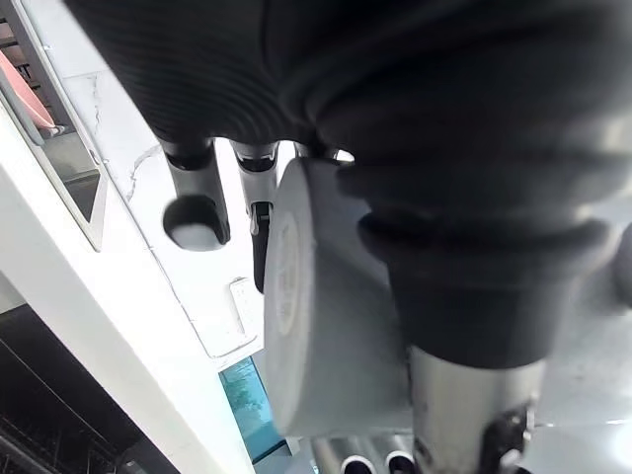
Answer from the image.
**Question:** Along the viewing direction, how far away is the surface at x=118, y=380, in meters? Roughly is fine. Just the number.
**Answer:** 0.26

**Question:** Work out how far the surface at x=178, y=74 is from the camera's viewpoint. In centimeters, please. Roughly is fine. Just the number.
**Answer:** 6

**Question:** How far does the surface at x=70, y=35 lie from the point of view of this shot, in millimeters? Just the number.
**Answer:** 542

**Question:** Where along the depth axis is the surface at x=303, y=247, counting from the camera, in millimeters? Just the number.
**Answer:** 76

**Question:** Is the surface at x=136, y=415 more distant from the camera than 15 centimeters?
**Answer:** yes

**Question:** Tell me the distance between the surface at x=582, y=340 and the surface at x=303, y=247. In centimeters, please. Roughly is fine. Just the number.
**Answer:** 8

